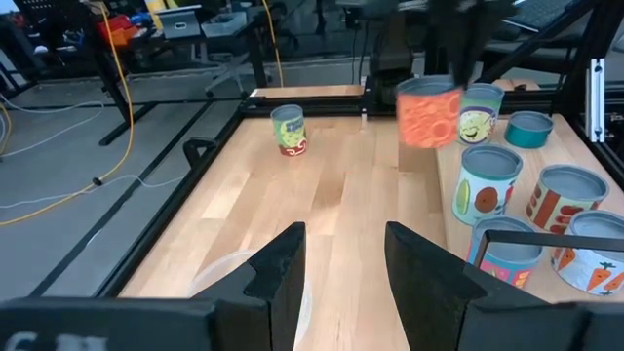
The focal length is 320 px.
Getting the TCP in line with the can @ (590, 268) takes 26 cm to the right and 13 cm down.
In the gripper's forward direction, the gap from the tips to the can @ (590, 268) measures 16 cm.
